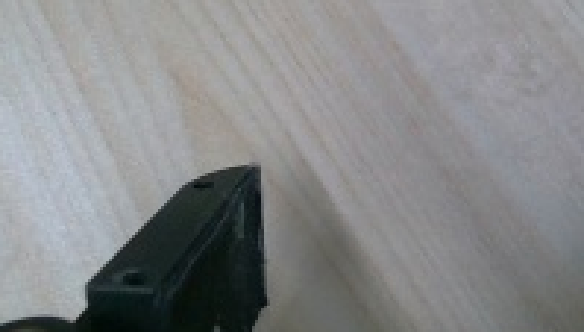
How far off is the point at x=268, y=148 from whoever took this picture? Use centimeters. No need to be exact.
12 cm
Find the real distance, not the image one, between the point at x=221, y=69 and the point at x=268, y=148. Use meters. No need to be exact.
0.02 m
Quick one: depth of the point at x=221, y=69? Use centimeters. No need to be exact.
13 cm
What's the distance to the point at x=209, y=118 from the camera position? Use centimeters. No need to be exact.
13 cm
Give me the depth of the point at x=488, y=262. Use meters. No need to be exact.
0.11 m
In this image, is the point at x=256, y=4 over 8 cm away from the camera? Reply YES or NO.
YES
